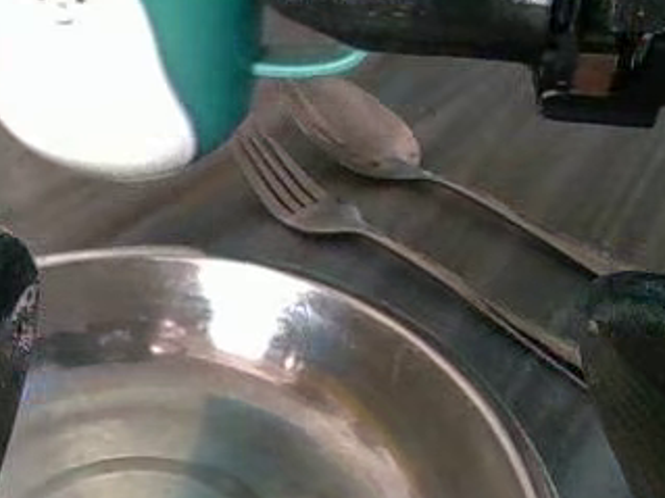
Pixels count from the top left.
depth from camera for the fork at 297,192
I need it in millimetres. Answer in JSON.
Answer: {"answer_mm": 296}
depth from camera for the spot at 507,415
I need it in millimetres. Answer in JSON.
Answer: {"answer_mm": 193}
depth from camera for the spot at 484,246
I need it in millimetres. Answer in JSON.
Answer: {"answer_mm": 281}
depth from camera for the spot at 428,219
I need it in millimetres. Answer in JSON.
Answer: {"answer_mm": 291}
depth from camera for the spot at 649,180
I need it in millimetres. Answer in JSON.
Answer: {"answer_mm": 330}
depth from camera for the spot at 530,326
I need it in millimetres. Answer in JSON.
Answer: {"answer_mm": 250}
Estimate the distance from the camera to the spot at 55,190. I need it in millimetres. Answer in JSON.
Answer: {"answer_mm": 290}
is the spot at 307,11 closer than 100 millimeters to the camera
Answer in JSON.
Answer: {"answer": false}
